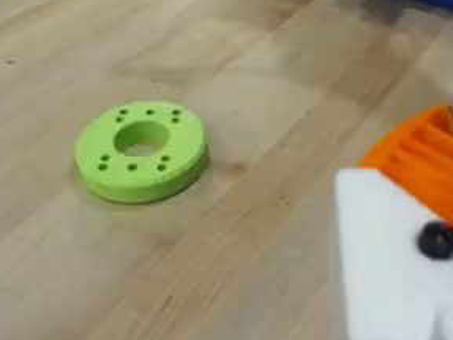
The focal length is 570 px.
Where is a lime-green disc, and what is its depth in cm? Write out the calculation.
Location: (141, 147)
Edge pixels: (76, 160), (206, 144)
Apparent span = √((206 - 76)² + (160 - 144)²) = 131 px
Real span ≈ 8.6 cm
Distance = focal length × real span / apparent span = 570 × 8.6 / 131 = 37.4 cm
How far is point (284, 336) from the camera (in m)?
0.308
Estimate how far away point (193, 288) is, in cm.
33.0
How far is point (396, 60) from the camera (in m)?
0.524
